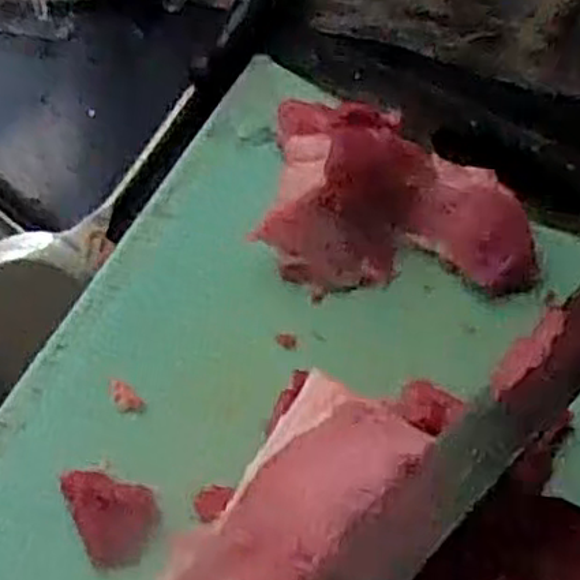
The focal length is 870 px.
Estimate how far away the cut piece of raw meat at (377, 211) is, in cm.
43.0
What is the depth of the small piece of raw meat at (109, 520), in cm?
36.1
